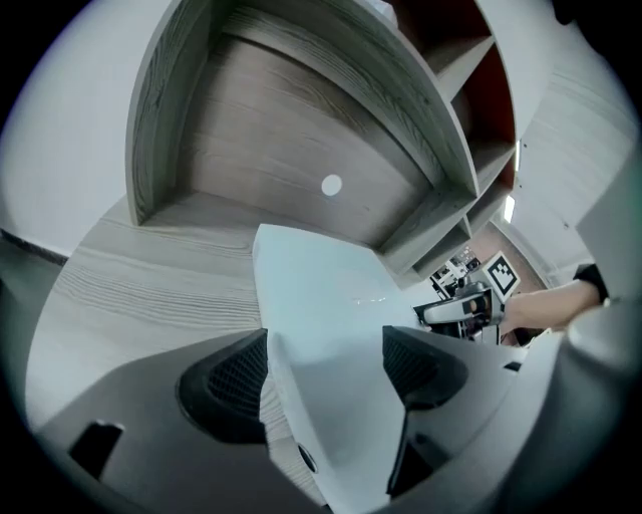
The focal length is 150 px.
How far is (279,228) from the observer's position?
0.188m

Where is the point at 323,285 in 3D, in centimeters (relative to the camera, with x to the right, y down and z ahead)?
(0.0, 2.6, 13.3)

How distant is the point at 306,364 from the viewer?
3.44 inches

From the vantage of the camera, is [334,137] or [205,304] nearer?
[205,304]

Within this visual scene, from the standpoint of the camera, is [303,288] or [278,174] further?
[278,174]

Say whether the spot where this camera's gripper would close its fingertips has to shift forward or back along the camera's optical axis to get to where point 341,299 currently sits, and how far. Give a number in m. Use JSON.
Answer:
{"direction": "forward", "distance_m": 0.023}

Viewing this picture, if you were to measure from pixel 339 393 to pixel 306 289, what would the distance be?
0.266 feet

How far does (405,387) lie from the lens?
0.188 feet

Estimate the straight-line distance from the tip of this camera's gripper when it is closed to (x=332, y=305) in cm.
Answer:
1.9

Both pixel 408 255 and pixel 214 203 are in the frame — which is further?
pixel 408 255

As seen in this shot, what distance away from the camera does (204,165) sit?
207 millimetres

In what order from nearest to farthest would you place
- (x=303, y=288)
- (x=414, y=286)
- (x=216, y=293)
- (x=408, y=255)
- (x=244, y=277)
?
(x=303, y=288), (x=216, y=293), (x=244, y=277), (x=408, y=255), (x=414, y=286)

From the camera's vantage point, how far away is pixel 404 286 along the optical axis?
1.512 ft

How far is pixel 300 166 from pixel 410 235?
1.291ft

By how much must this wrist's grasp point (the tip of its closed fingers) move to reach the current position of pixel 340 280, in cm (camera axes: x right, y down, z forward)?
(0.9, -3.0, 3.6)

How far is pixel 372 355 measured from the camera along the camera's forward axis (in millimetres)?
111

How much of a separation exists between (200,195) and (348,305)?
12.62 inches

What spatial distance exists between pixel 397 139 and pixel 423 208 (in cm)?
25.4

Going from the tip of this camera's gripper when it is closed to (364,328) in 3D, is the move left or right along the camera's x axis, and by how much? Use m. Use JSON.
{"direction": "right", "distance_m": 0.029}

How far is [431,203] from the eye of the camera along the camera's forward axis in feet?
1.323

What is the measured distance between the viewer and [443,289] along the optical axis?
3.475 ft

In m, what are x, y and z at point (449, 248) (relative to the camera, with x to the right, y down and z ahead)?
(0.536, -0.035, 0.533)

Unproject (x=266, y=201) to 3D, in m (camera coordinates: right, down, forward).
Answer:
(-0.122, -0.119, 0.303)

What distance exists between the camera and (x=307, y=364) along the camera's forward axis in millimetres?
87

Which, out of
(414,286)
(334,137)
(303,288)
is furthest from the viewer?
(414,286)

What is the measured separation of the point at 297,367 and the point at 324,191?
0.331 m

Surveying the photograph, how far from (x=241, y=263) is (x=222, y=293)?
0.173 ft
